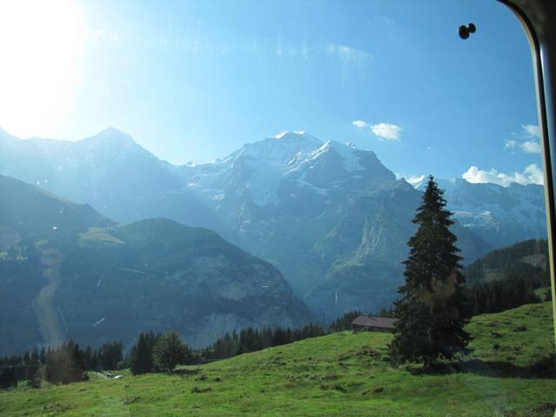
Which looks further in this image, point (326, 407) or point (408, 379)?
point (408, 379)

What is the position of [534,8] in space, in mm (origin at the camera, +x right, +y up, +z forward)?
(2392, 1866, 4414)

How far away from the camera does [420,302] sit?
92.2 ft

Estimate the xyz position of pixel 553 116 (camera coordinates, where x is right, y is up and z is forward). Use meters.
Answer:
(2.46, 0.82, 4.23)

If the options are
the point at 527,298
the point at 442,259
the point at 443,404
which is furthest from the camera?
the point at 527,298

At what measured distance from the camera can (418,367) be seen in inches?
1102

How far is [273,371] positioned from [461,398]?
66.0ft

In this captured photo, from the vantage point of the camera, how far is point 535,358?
72.4ft

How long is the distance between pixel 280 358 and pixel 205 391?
2300 cm

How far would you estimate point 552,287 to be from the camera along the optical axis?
4164 millimetres

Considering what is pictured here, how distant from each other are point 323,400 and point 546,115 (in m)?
19.1

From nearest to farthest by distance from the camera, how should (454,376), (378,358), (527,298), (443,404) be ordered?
(443,404) < (454,376) < (378,358) < (527,298)

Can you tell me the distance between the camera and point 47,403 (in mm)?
24688

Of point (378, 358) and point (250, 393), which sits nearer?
point (250, 393)

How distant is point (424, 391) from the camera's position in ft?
68.2

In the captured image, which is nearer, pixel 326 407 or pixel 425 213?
pixel 326 407

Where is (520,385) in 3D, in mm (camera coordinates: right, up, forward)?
(9401, -6845, 18344)

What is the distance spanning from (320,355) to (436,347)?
2154 cm

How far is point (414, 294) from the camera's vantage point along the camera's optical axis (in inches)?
1120

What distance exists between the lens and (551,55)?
4.33m

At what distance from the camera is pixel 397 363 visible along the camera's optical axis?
2975cm

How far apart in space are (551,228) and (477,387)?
61.5 ft

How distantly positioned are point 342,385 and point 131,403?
10.6 metres
